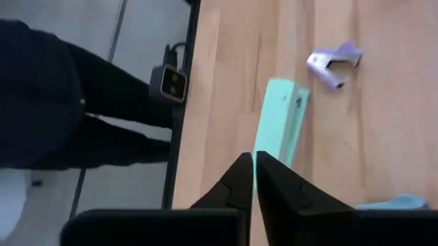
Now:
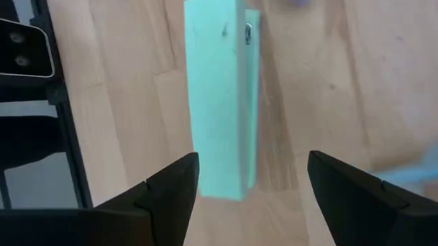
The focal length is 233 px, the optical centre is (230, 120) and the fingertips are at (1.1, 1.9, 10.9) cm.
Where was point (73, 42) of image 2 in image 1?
[198, 84]
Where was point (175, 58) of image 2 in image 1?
[254, 105]
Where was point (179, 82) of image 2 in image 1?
[253, 120]
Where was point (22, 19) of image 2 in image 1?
[178, 67]
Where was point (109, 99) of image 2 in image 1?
[208, 122]
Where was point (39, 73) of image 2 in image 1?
[178, 96]
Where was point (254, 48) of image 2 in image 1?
[301, 110]
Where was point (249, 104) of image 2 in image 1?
[290, 142]
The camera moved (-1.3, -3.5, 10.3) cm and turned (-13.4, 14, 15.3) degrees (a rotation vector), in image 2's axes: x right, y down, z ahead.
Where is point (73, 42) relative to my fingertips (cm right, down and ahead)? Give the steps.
Same point in image 1: (198, 84)
Lens distortion: small
Corrected for the turn = (198, 84) rotated by (13.4, -14, -15.3) degrees = (115, 40)
Parallax in x = 115 - 73 = 42 px
Pixels from centre = 115 - 230 = -115 px
Depth = (focal length * move right - pixels from centre * move ahead) / parallax = (233 * (-1.3) - (-115) * 10.3) / 42 = (-302.9 - (-1184.5)) / 42 = 881.6 / 42 = 21.0 cm
Right of the camera ≈ -14.4 cm
Down from the camera ≈ -7.1 cm
From the fingertips = (right, down, depth) - fingertips = (-14.4, -7.1, 21.0) - (1.1, 1.9, 10.9) = (-15.5, -9.0, 10.1) cm
Between the fingers? no
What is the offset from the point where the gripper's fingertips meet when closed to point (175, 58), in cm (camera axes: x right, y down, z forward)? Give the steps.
Same point in image 1: (254, 105)
Lens distortion: small
Corrected for the turn = (254, 105) rotated by (13.4, -14, -15.3) degrees = (184, 50)
Parallax in x = 184 - 175 = 9 px, too small to triangulate
Depth by eye ≈ 17.7 cm
Right of the camera = (x - centre x) * depth / focal length = (175 - 230) * 17.7 / 233 = -4.2 cm
Down from the camera = (y - centre y) * depth / focal length = (58 - 120) * 17.7 / 233 = -4.7 cm
From the fingertips = (right, down, depth) - fingertips = (-4.2, -4.7, 17.7) - (1.1, 1.9, 10.9) = (-5.3, -6.6, 6.8) cm
Between the fingers? no
